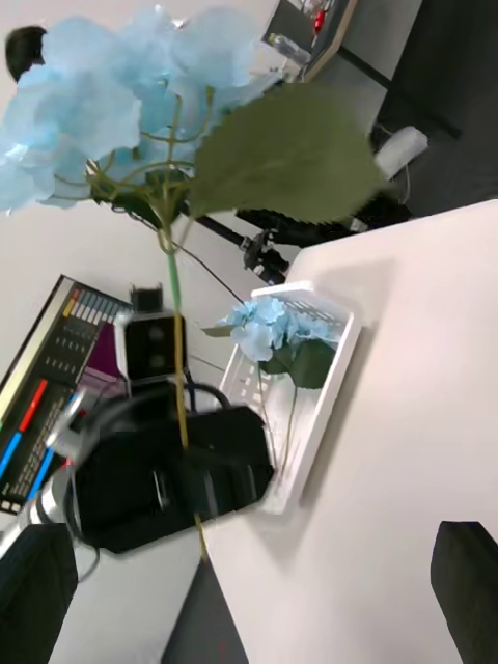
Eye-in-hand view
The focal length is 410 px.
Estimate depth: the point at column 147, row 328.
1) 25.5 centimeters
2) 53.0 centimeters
1) 25.5 centimeters
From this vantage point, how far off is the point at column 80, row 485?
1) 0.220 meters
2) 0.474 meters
1) 0.220 meters
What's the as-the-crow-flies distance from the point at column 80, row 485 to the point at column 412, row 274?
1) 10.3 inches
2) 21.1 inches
2) 21.1 inches
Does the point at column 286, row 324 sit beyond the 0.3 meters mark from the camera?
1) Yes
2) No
1) Yes
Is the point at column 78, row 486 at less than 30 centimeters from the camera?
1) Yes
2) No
1) Yes
